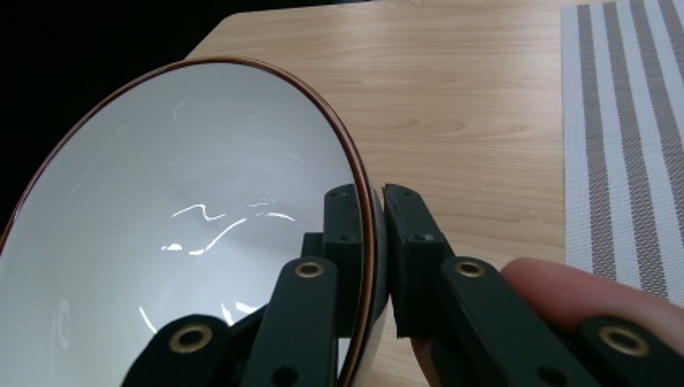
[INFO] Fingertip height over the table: 5.2 inches
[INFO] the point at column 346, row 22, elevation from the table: 0.0 inches
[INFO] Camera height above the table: 8.8 inches
